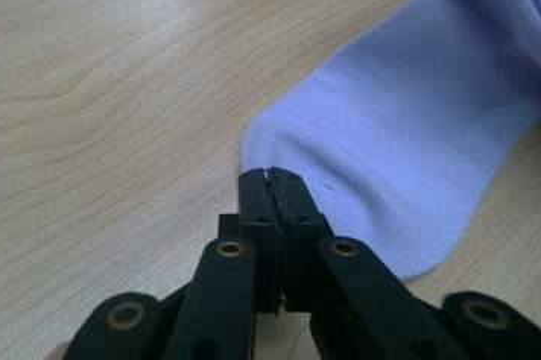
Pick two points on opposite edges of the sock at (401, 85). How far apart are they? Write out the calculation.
Physical size ≈ 7.5 cm
Edge pixels: (345, 47), (504, 156)
Size in pixels = √((504 - 345)² + (156 - 47)²) = 193 px
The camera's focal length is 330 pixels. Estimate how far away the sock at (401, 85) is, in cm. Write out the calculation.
Distance = focal length × physical size / size in pixels = 330 × 7.5 / 193 = 12.8 cm
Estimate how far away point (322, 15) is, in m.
0.17
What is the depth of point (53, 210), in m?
0.11
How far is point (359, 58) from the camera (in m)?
0.14
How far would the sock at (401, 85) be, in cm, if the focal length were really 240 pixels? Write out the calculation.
Distance = focal length × physical size / size in pixels = 240 × 7.5 / 193 = 9.3 cm
